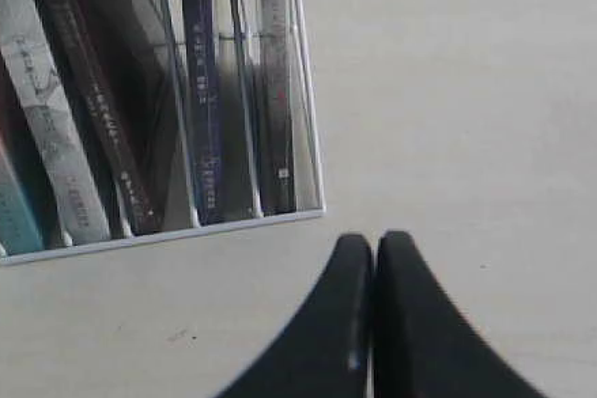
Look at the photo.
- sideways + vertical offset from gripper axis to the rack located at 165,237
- left: 4.2 inches, down: 4.5 inches
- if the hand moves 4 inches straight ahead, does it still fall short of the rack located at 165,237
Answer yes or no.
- yes
